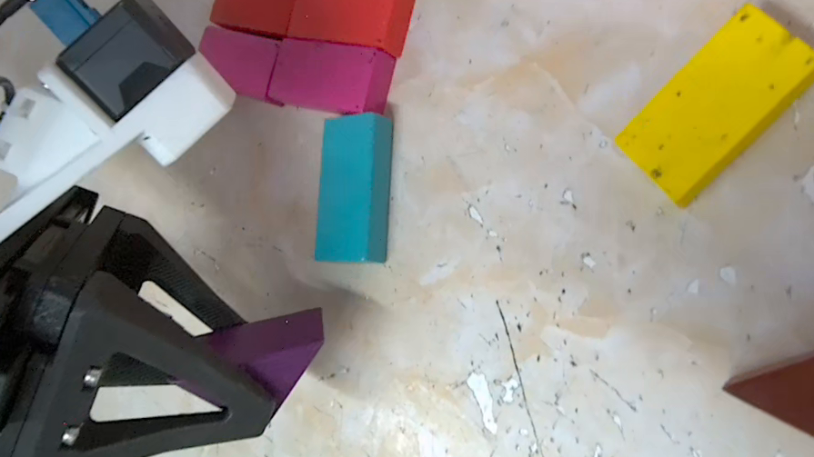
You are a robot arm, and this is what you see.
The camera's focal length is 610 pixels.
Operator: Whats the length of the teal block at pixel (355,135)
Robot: around 6.2 centimetres
